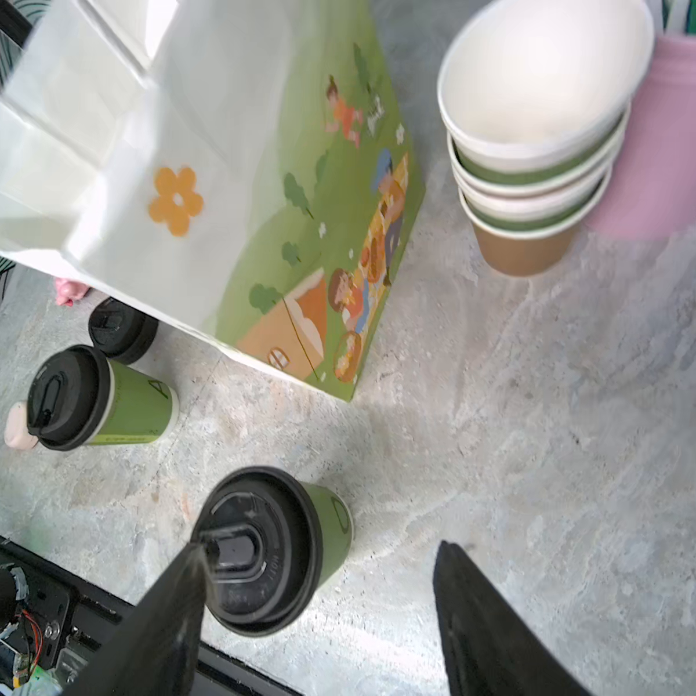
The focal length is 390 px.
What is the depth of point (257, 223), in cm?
19.6
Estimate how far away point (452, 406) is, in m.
0.32
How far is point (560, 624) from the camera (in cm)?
25.6
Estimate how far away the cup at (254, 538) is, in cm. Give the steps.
Real span: about 8.2 cm
Edge pixels: (207, 499), (315, 589)
Span in the image = sqrt((315 - 207)^2 + (589 - 499)^2) = 141 px
Depth = focal length * real span / span in the image = 390 * 8.2 / 141 = 22.7 cm
